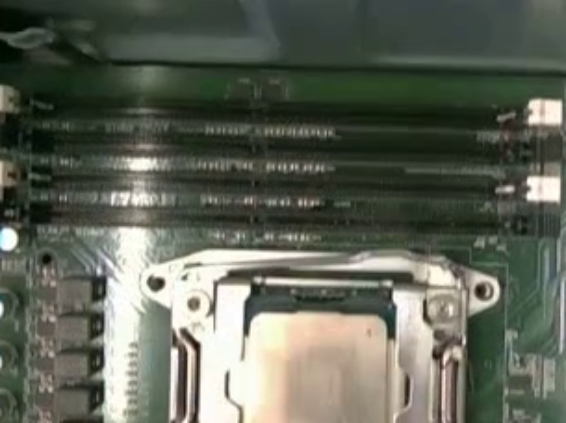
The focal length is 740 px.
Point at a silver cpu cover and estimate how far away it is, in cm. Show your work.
Pixel: (318, 362)
Opposite edges: (173, 381), (464, 387)
Apparent size = √((464 − 173)² + (387 − 381)²) = 291 px
Actual size ≈ 8.2 cm
Depth = focal length × actual size ÷ apparent size = 740 × 8.2 ÷ 291 = 20.9 cm
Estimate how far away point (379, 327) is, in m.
0.204
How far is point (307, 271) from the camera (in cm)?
20.9
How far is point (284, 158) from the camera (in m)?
0.211
